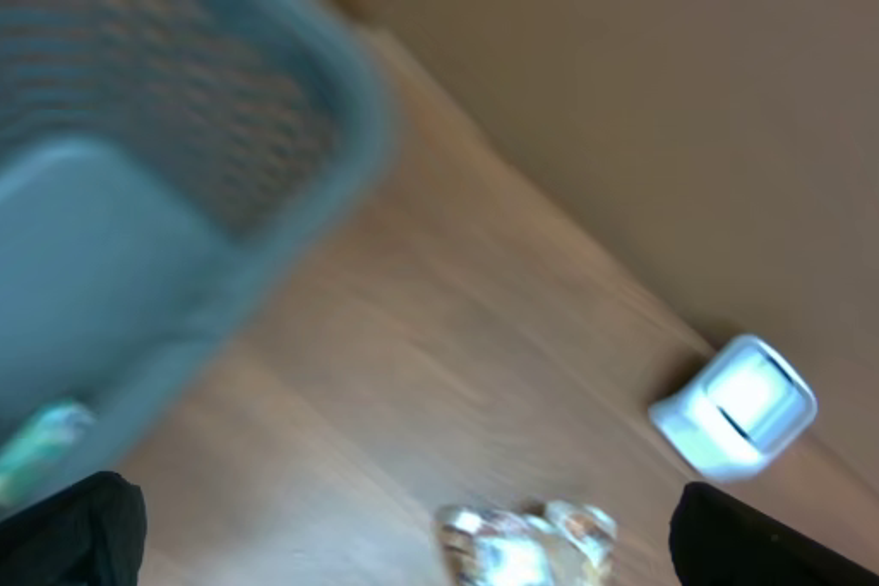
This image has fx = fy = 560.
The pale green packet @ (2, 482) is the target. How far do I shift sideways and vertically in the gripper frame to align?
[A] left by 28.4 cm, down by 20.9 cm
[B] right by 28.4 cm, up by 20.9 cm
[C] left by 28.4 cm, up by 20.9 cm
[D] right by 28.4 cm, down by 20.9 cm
[A] left by 28.4 cm, down by 20.9 cm
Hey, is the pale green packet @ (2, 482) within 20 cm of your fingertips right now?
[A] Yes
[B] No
[B] No
